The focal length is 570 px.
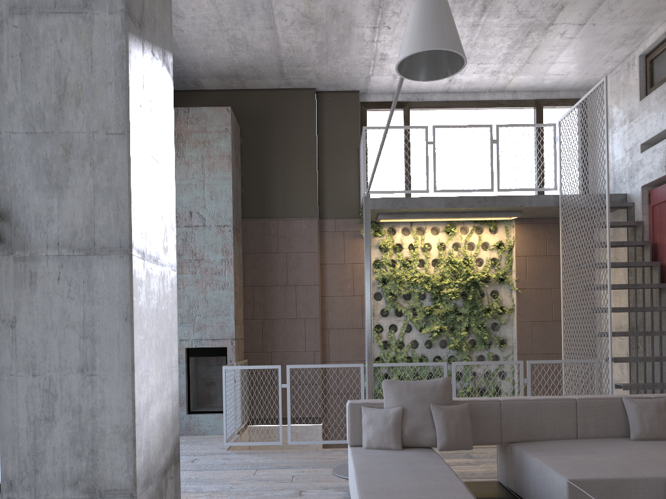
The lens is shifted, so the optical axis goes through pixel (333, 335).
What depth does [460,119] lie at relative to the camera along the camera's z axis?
896 centimetres

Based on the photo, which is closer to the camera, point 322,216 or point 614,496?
point 614,496

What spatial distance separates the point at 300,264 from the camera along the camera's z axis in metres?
8.66

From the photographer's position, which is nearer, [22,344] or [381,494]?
[22,344]

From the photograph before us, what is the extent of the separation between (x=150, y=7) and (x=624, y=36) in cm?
745

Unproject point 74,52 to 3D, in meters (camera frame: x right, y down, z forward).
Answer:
(-0.77, -0.84, 1.70)

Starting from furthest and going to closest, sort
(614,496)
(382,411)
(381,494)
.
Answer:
1. (382,411)
2. (614,496)
3. (381,494)

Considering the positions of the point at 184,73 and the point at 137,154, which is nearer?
the point at 137,154

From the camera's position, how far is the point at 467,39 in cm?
734

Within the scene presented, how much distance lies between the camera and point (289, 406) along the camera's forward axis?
670 centimetres

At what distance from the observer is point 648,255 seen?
7.47 m

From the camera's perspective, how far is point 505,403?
4.64m

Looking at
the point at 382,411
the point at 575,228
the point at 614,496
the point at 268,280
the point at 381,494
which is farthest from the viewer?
the point at 268,280

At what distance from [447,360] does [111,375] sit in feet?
25.0

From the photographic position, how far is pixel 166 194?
208 cm

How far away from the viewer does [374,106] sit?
8921 mm

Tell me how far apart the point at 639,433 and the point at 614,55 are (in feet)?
19.4

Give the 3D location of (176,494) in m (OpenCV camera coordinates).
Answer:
(-0.59, 0.60, 2.14)

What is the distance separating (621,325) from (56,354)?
8150 mm

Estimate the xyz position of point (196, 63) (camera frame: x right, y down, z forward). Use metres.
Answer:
(-1.87, -3.74, 7.84)

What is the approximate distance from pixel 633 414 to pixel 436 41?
10.4 ft

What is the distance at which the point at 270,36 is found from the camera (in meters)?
7.17

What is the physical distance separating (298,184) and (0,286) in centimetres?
731
